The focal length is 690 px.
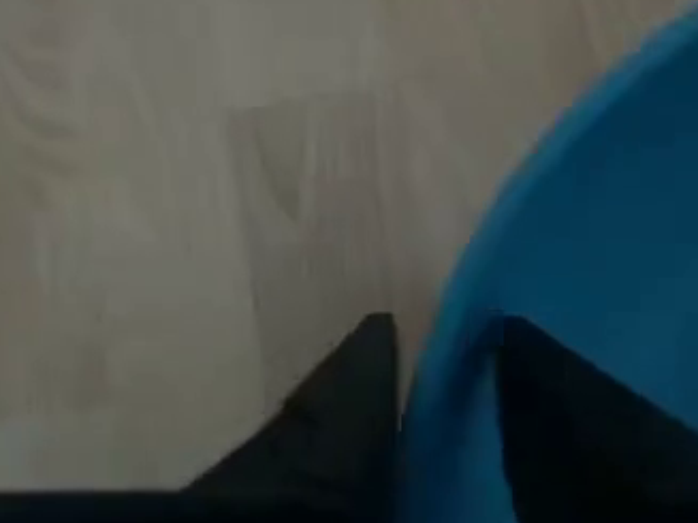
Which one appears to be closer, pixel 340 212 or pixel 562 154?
pixel 562 154

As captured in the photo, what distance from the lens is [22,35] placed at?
181 mm

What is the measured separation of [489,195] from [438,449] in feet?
0.214

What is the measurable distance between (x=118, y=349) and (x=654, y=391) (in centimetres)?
12.3

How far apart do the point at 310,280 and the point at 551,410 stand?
0.095 metres

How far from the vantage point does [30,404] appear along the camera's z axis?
18.2cm

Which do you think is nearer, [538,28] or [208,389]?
[538,28]

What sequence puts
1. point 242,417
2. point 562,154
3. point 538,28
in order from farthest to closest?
1. point 242,417
2. point 538,28
3. point 562,154

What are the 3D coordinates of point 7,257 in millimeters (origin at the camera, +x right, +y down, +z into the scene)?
(-89, -1, 183)

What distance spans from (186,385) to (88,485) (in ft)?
0.123

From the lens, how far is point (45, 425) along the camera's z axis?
18.1 centimetres

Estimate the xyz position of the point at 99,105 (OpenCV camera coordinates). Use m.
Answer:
(-0.063, -0.039, 0.175)

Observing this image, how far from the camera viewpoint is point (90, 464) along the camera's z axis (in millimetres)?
177

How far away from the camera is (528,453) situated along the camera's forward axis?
0.080m

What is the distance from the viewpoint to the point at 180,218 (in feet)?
0.555

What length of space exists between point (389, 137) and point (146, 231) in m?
0.065

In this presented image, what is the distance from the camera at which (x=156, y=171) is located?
171 millimetres

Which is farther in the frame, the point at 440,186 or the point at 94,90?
the point at 94,90

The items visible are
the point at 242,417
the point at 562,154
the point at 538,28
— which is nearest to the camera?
the point at 562,154

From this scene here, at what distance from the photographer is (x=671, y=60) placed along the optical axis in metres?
0.096

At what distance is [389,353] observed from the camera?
0.294ft

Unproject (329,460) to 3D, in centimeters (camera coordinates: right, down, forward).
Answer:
(-0.2, 1.8, 6.3)

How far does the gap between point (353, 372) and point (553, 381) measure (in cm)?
2.3
